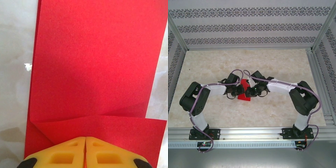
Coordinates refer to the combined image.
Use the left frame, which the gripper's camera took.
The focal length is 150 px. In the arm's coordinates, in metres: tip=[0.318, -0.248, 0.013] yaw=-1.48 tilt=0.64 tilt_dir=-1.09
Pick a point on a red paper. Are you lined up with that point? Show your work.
Red paper: at (98, 66)
Going straight down, the gripper lands at: (84, 142)
Error right in the picture ≈ 0.008 m
Error up in the picture ≈ 0.048 m
Picture right, in the arm's axes = (cos(yaw), sin(yaw)) = (cos(-1.48), sin(-1.48)) = (0.091, -0.996)
Picture up, in the arm's axes = (-sin(yaw), cos(yaw)) = (0.996, 0.091)
Move = error right * picture right + error up * picture up = 0.008 * (0.091, -0.996) + 0.048 * (0.996, 0.091) = (0.049, -0.004) m
New position = tip + move = (0.318, -0.248) + (0.049, -0.004) = (0.367, -0.252) m
Distance to move = sqrt(0.049^2 + (-0.004)^2) = 0.049 m
Lined up (within 0.02 m)? 0.049 >= 0.02, so no
